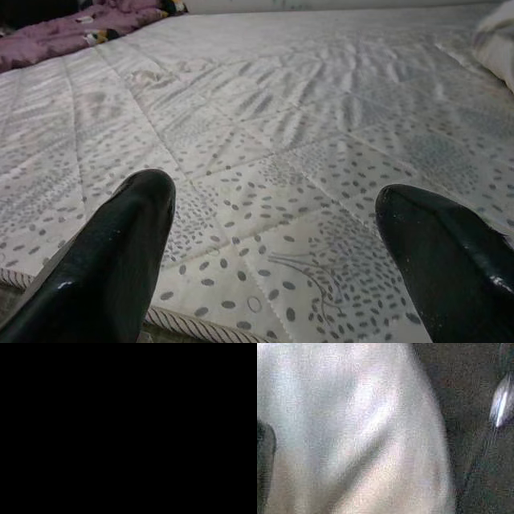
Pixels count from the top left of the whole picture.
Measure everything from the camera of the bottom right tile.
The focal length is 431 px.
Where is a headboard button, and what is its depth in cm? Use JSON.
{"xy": [505, 398], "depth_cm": 20.1}
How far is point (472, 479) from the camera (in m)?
0.196
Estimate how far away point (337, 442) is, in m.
0.143
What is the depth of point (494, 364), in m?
0.214
